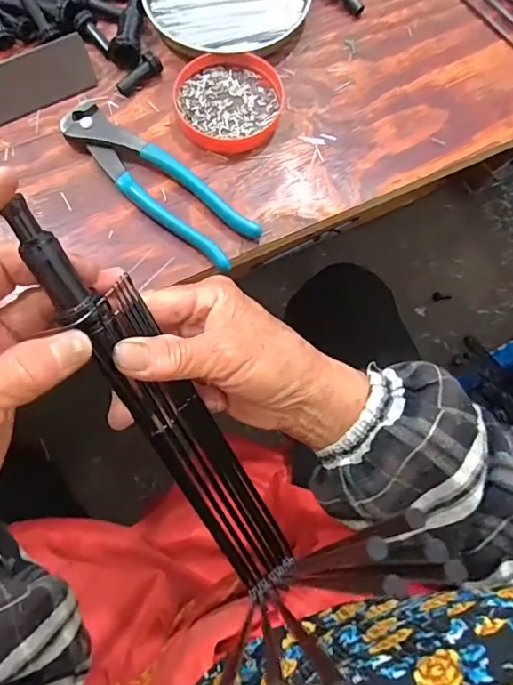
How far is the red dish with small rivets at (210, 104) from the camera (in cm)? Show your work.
Edges: (173, 101), (284, 101)
Actual size parallel to the image plane ≈ 8.2 cm
Apparent size = 284 - 173 = 111 px
Focal length ≈ 500 px
Depth = focal length × actual size / apparent size = 500 × 8.2 / 111 = 36.9 cm
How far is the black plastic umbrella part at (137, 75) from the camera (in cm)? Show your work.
Edges: (157, 56), (123, 96)
Actual size parallel to the image plane ≈ 4.0 cm
Apparent size = √((157 - 123)² + (96 - 56)²) = 52 px
Depth = focal length × actual size / apparent size = 500 × 4.0 / 52 = 38.5 cm
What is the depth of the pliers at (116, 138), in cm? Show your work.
Edges: (81, 103), (254, 241)
Actual size parallel to the image plane ≈ 15.5 cm
Apparent size = √((254 - 81)² + (241 - 103)²) = 221 px
Depth = focal length × actual size / apparent size = 500 × 15.5 / 221 = 35.1 cm
